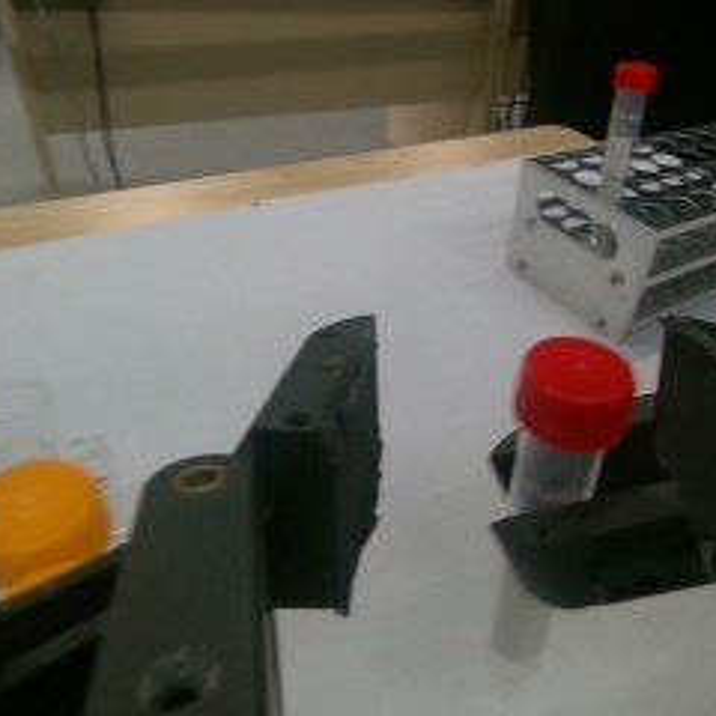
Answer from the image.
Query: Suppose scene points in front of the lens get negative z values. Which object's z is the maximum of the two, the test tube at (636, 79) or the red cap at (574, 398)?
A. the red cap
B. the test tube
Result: A
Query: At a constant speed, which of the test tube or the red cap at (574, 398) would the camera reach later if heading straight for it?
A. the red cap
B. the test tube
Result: B
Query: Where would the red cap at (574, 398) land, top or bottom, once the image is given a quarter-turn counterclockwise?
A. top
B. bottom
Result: A
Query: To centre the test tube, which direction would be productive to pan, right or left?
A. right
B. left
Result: A
